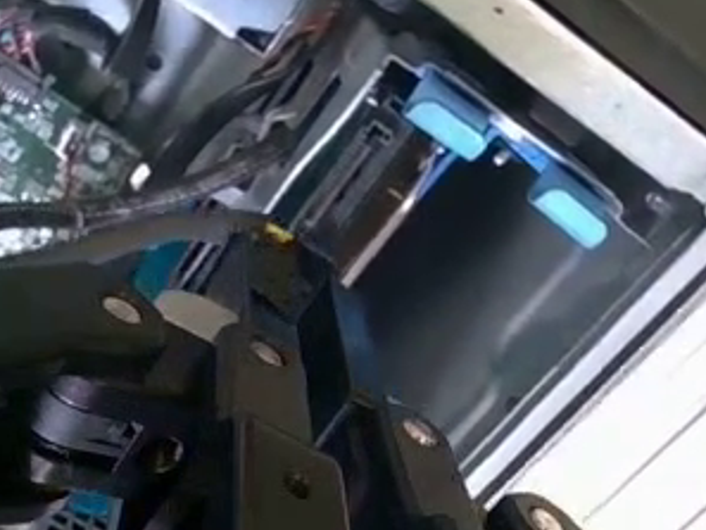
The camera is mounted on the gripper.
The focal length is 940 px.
Query: Which is farther from the spot the photo was taken from, the spot at pixel (x=329, y=248) or the spot at pixel (x=219, y=402)? Reply in plain English.
Result: The farther one is the spot at pixel (x=329, y=248).
Query: Let me check the distance from the spot at pixel (x=426, y=169) to the spot at pixel (x=329, y=248). Reply in plain English.
Result: I get 2.6 centimetres.
Query: How far does the spot at pixel (x=581, y=224) lie from the point of view of this shot? Reply in plain English.
Result: That's 19.0 centimetres.
Query: How much is the distance from the spot at pixel (x=219, y=402) to the spot at pixel (x=471, y=322)? Reply in plain English.
Result: It's about 15.9 centimetres.
Query: distance from the spot at pixel (x=15, y=412) to the spot at pixel (x=300, y=483)? Reply in plain English.
Result: About 3.2 centimetres apart.
Query: The spot at pixel (x=15, y=412) and the spot at pixel (x=426, y=169): which of them is farther from the lens? Reply in plain English.
Result: The spot at pixel (x=426, y=169), it's more distant.
Query: Depth estimate for the spot at pixel (x=471, y=322), please. Reply in plain English.
Result: Somewhere near 25.4 centimetres.
Query: What's the z-distance of the spot at pixel (x=300, y=483) from the camera? Reply in plain English.
Result: Around 9.1 centimetres.
